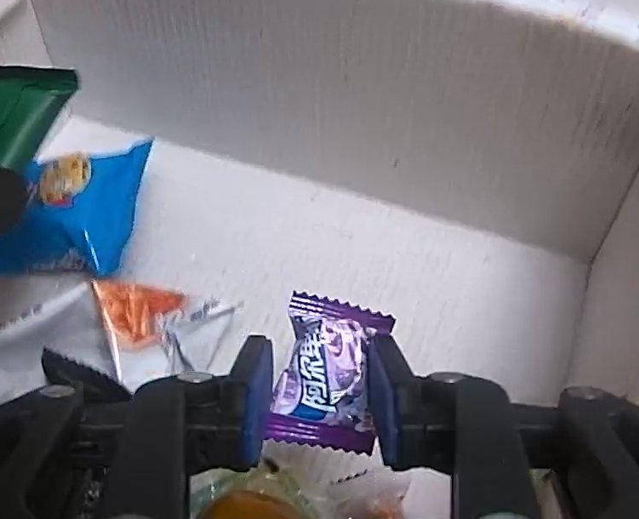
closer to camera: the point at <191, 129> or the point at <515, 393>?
The point at <515, 393>.

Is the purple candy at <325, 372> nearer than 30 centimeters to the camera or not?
Yes.

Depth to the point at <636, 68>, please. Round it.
18 centimeters.

